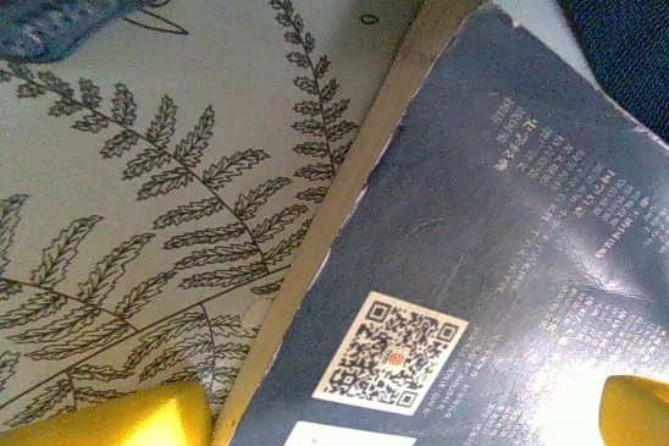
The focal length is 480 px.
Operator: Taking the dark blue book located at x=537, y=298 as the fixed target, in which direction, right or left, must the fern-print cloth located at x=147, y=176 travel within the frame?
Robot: Right
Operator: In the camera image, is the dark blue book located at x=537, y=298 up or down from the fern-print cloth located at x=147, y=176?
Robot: Down
